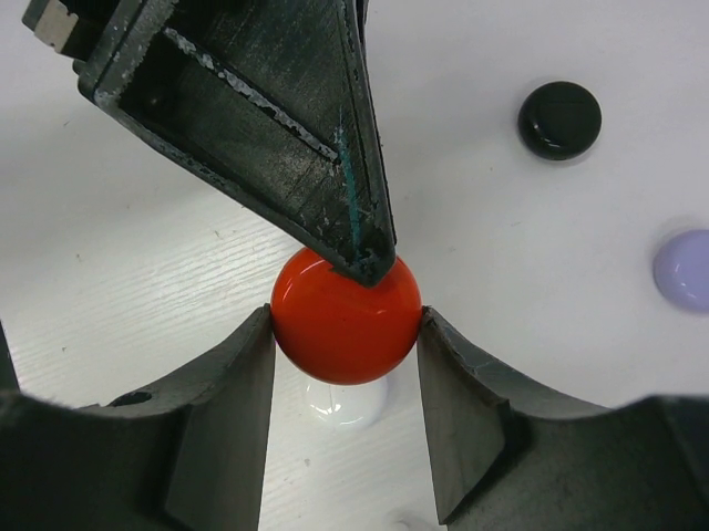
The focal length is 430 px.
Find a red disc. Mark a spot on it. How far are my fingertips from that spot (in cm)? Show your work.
Where the fingertips would meet: at (349, 315), depth ≈ 14.9 cm
Red disc: at (343, 331), depth ≈ 13.2 cm
Forward = object depth - fingertip depth = 13.2 - 14.9 = -1.7 cm
Right of the fingertips ≈ -0.1 cm
Down from the fingertips ≈ 0.3 cm
Distance = √(forward² + right² + down²) = √((-1.7)² + (-0.1)² + 0.3²) = 1.7 cm
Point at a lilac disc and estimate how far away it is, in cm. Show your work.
Pixel: (680, 268)
Opposite edges: (681, 235), (681, 306)
Size in pixels = 306 - 235 = 71 px
True size ≈ 4.2 cm
Depth = focal length × true size / size in pixels = 430 × 4.2 / 71 = 25.4 cm
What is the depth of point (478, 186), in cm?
27.3
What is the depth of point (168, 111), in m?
0.105
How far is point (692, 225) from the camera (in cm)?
26.5
